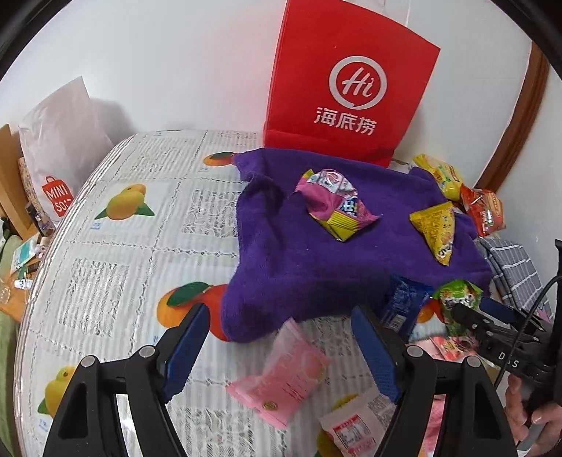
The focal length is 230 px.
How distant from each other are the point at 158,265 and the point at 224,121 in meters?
0.32

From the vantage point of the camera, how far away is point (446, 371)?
54mm

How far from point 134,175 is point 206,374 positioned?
0.28 meters

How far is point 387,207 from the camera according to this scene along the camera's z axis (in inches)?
12.21

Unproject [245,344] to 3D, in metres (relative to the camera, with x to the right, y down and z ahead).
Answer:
(-0.029, 0.091, 0.159)

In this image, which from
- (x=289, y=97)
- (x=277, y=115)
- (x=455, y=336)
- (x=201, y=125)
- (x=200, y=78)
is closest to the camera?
(x=455, y=336)

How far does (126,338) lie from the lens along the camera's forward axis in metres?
0.14

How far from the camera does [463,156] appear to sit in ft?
1.50

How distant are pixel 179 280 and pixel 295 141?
0.25 meters

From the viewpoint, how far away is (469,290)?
170 mm

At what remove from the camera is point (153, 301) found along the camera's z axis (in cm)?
16.7

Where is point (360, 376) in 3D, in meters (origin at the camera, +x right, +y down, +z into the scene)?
(0.068, 0.123, 0.151)

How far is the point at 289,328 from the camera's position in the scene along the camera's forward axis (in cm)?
15.9

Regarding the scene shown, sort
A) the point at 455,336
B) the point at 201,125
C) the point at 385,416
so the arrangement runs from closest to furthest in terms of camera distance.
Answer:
the point at 385,416 → the point at 455,336 → the point at 201,125

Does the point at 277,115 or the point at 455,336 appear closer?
the point at 455,336

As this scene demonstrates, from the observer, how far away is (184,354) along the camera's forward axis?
7.3cm

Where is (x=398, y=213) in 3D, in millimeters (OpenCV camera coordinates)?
(178, -26, 308)

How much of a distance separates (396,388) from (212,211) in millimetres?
239

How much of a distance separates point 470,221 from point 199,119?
0.52m

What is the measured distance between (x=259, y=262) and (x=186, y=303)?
0.07 m

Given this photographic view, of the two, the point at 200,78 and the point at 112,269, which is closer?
the point at 112,269

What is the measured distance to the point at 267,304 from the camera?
15.8 centimetres

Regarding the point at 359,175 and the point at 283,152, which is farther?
the point at 359,175
